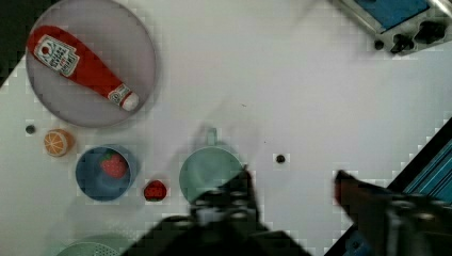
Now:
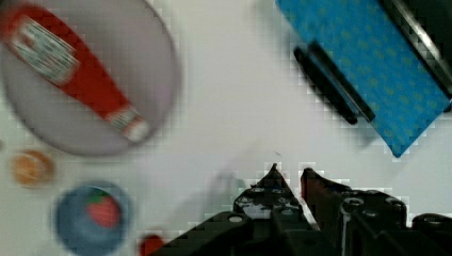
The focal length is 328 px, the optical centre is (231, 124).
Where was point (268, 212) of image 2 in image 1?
on the gripper
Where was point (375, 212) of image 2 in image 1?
on the gripper
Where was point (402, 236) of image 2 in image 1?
on the gripper
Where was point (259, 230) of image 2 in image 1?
on the gripper
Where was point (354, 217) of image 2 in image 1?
on the gripper
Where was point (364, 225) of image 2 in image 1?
on the gripper
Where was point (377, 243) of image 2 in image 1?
on the gripper
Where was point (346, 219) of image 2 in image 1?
on the gripper
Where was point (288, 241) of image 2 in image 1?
on the gripper
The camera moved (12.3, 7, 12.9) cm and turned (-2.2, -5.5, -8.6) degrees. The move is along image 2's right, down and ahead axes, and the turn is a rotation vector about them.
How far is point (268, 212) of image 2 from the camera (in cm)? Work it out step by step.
Same point in image 1: it moves with the camera, so can't triangulate
Depth by eye ≈ 11.3 cm
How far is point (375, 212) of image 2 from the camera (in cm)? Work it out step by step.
Same point in image 1: it moves with the camera, so can't triangulate
Depth by eye ≈ 11.3 cm
